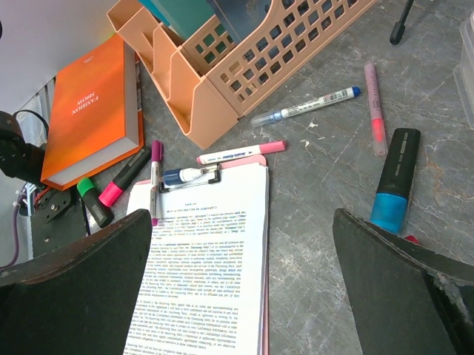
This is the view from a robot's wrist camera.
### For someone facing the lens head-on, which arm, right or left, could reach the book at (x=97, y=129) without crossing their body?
right

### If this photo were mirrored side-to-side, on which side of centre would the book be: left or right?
right

